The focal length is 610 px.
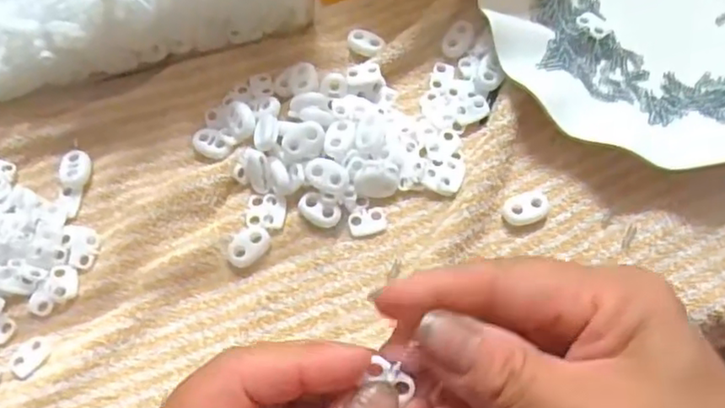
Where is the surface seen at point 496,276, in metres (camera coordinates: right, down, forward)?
(0.041, 0.022, 0.184)

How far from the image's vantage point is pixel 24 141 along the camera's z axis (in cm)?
32.8

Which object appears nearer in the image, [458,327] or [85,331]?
[458,327]

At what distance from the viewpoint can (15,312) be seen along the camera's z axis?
11.50 inches

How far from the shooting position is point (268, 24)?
0.328 meters

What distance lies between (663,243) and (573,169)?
0.179 feet

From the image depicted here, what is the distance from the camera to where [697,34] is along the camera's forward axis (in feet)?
1.108

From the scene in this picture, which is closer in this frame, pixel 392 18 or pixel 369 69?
pixel 369 69

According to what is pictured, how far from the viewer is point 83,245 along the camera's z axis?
0.996 ft

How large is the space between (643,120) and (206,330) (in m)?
0.242

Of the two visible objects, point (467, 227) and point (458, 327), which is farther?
point (467, 227)

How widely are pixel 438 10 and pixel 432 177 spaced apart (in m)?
0.098

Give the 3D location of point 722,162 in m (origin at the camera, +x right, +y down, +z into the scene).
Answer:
(0.173, -0.020, 0.292)

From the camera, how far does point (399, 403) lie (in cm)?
18.9

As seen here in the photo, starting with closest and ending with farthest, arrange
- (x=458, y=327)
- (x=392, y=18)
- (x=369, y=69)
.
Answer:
(x=458, y=327) < (x=369, y=69) < (x=392, y=18)

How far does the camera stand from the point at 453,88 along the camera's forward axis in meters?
0.330

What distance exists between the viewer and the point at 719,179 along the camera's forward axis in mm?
298

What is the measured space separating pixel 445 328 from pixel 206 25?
8.71 inches

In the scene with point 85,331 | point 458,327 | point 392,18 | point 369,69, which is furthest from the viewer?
point 392,18

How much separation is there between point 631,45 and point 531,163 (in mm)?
95

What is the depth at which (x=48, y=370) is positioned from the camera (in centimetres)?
28.2

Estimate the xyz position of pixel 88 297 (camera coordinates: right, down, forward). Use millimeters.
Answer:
(-134, 45, 295)

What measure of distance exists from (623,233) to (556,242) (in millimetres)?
33
